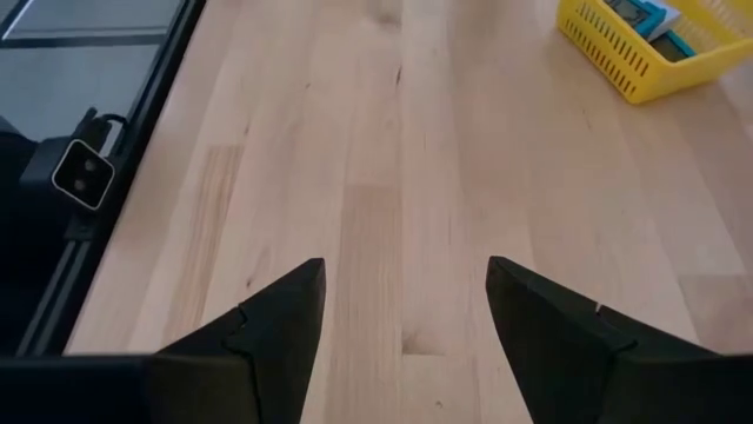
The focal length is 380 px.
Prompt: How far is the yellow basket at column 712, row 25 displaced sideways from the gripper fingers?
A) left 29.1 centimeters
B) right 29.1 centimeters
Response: B) right 29.1 centimeters

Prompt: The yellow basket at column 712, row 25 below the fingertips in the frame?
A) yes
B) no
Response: B) no

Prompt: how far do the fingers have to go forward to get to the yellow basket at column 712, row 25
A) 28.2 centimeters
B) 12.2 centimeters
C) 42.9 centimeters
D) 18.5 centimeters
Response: A) 28.2 centimeters

